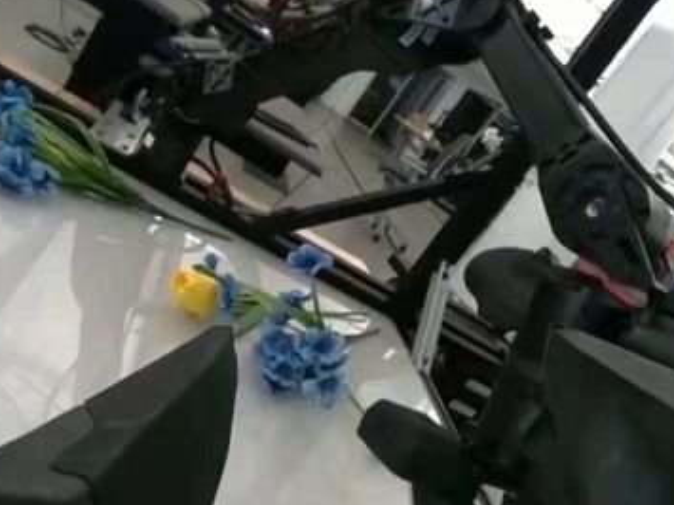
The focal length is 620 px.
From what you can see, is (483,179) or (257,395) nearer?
(257,395)

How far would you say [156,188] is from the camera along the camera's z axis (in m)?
0.711

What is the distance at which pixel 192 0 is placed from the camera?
1.375m

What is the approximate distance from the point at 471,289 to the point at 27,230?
1.109 feet

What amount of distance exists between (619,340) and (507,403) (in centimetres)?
7.0

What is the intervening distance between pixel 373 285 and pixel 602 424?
2.525 ft

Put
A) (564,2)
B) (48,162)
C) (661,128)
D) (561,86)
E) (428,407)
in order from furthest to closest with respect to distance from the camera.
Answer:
1. (564,2)
2. (661,128)
3. (428,407)
4. (48,162)
5. (561,86)

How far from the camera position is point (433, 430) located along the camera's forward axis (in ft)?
1.134

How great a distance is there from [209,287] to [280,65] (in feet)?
0.732

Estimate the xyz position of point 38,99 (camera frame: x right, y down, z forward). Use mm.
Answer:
(-339, -174, 697)

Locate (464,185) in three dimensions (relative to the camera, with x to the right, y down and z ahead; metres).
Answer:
(0.161, -0.085, 0.775)

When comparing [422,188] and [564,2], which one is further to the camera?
[564,2]

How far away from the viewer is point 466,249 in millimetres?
810

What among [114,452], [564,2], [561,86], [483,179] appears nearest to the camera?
[114,452]

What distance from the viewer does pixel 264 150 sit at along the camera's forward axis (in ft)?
3.528

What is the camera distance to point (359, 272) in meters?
0.858

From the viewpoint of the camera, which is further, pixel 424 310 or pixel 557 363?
pixel 424 310

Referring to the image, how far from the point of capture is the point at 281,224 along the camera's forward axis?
76.8cm

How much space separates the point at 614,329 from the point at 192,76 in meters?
0.498

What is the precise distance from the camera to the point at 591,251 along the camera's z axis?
1.121 ft

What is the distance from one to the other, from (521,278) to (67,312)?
0.303 meters

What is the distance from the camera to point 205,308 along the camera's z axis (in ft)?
1.670

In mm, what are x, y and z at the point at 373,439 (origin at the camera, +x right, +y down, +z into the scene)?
(20, 103, 339)
